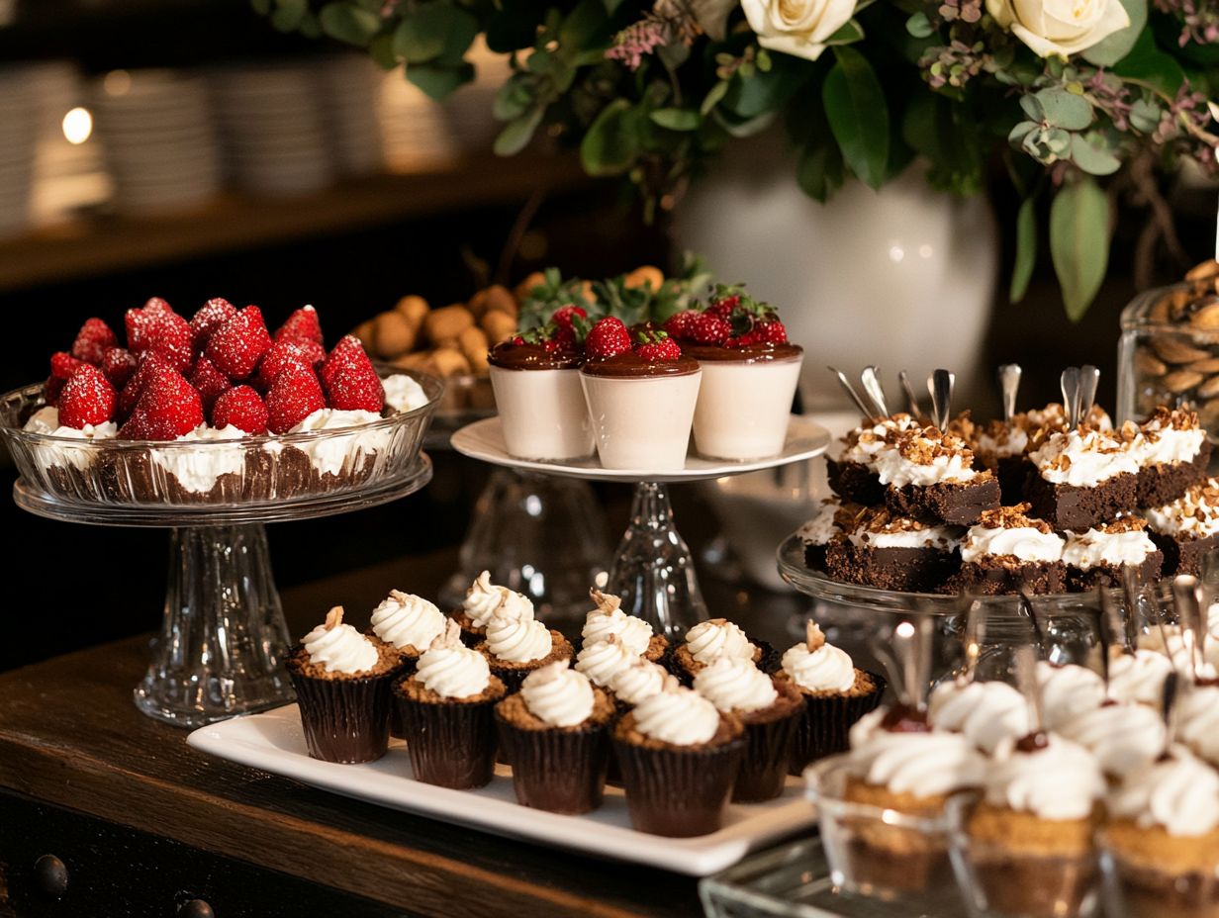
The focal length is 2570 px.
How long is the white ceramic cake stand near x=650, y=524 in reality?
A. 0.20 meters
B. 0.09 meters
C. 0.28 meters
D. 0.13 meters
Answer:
A
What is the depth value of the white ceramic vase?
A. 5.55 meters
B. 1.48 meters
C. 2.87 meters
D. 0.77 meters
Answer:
B
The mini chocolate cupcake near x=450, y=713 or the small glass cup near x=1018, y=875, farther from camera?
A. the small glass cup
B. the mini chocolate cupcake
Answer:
B
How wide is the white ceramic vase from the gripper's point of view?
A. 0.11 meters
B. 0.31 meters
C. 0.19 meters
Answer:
C
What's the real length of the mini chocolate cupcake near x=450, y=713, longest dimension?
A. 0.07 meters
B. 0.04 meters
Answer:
A
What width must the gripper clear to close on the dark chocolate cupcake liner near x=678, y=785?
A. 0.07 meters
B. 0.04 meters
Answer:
B
